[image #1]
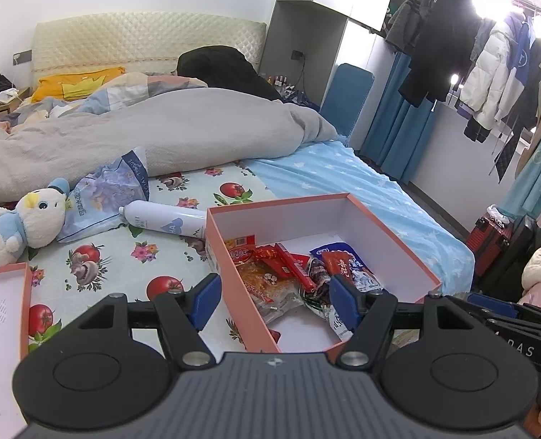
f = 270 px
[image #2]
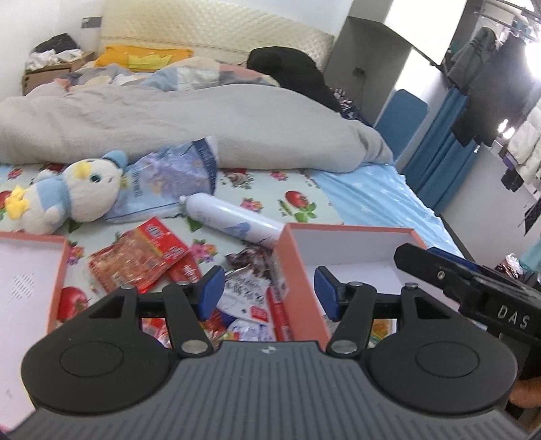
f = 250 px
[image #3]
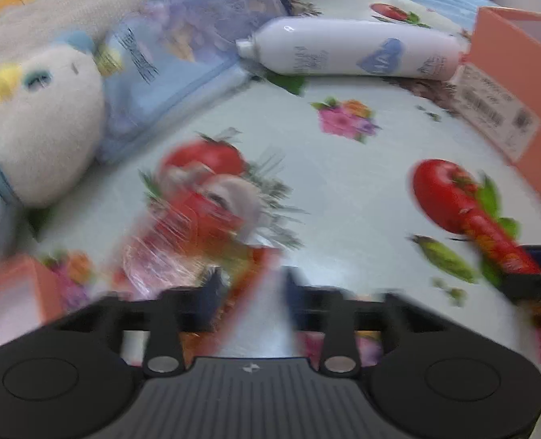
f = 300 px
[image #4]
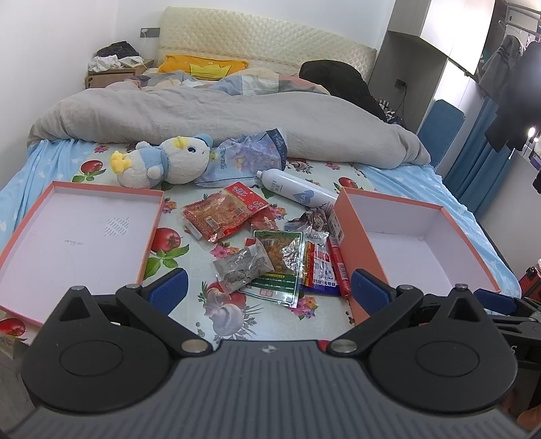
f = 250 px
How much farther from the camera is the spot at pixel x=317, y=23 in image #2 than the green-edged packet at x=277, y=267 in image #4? 1177 millimeters.
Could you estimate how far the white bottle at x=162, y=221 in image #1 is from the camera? 525 millimeters.
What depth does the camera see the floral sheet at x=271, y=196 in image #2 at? 648 millimeters.
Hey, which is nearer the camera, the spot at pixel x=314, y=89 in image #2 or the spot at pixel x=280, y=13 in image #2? The spot at pixel x=314, y=89 in image #2.
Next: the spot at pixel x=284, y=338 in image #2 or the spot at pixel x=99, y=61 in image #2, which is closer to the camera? The spot at pixel x=284, y=338 in image #2.
